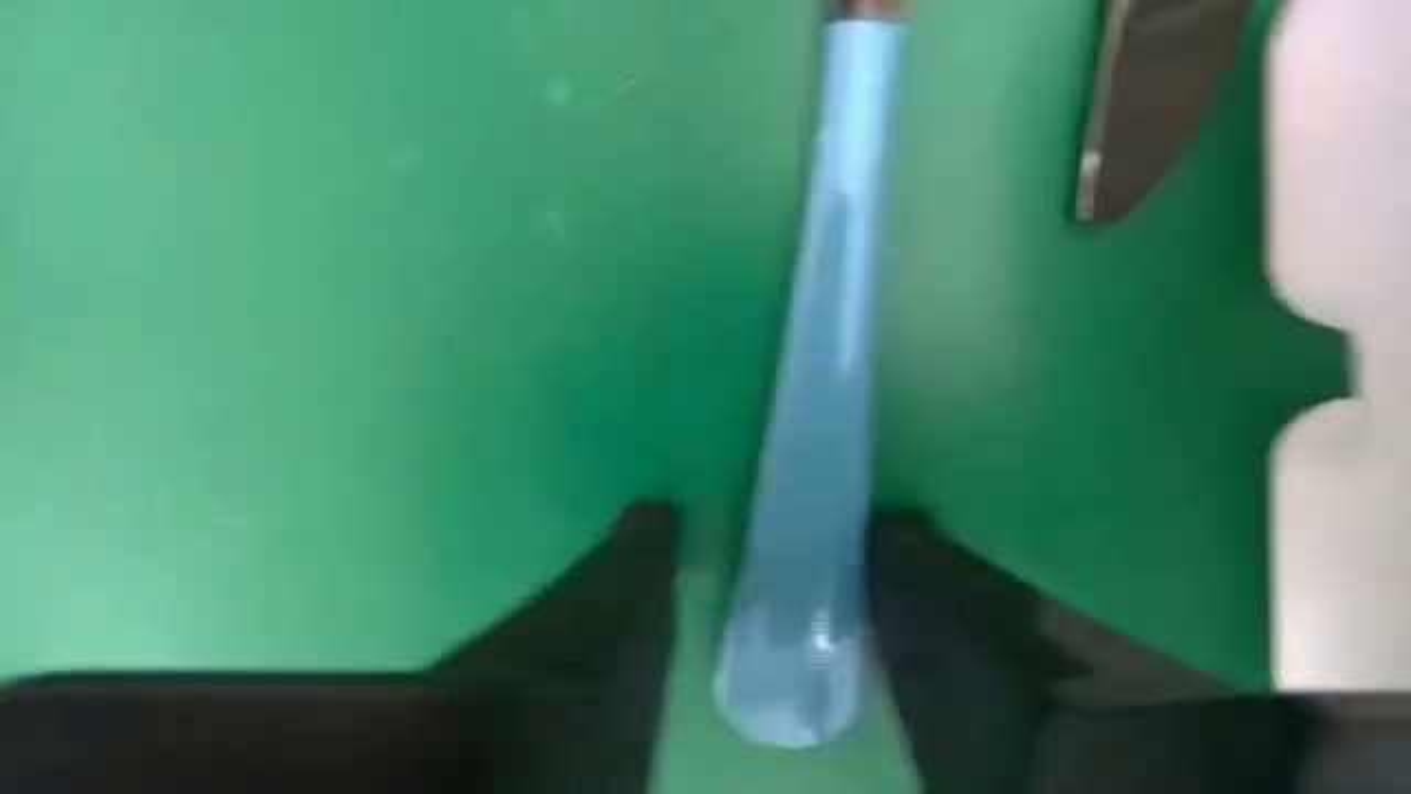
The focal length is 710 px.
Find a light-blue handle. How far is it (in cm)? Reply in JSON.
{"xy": [796, 631], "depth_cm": 9.5}
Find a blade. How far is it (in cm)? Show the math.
Position in the image: (1169, 54)
Edges: (1093, 97), (1201, 118)
Size in pixels = √((1201 - 1093)² + (118 - 97)²) = 110 px
Physical size ≈ 1.3 cm
Distance = focal length × physical size / size in pixels = 710 × 1.3 / 110 = 8.4 cm
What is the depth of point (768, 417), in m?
0.094
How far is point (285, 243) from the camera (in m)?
0.094
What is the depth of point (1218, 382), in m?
0.093
